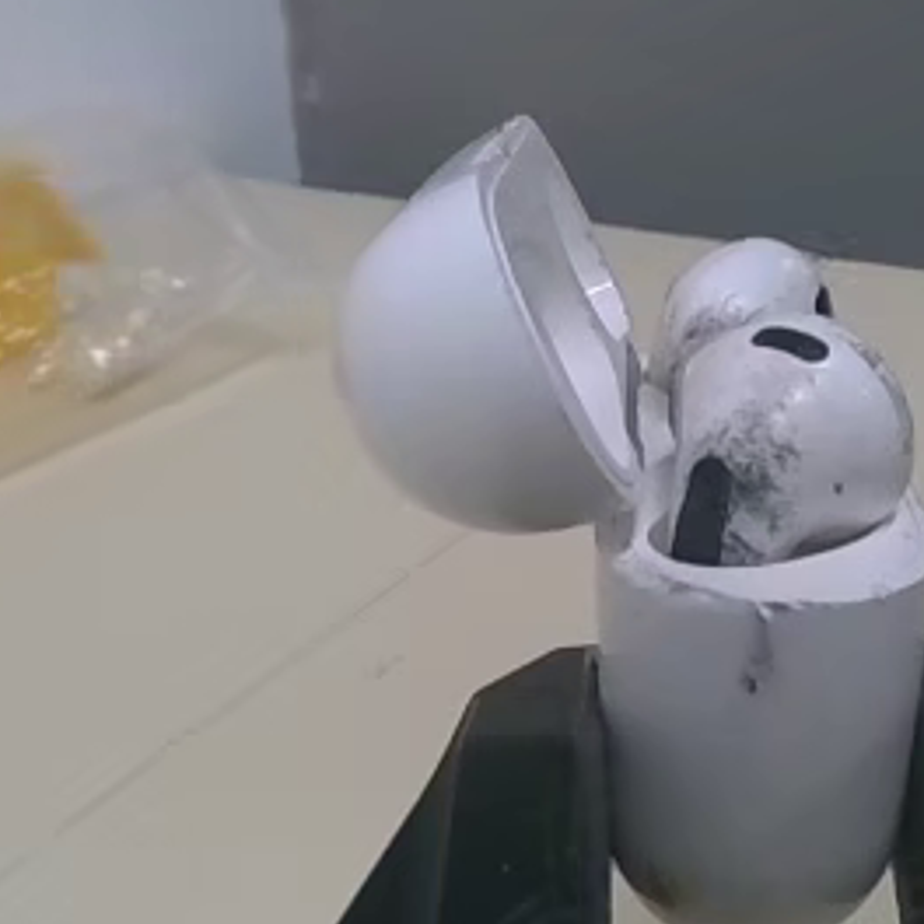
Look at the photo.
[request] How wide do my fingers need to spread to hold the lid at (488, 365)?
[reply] 1.7 cm.
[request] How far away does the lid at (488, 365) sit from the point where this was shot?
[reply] 7.3 cm.
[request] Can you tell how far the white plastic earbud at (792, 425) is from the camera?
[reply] 7.4 cm.
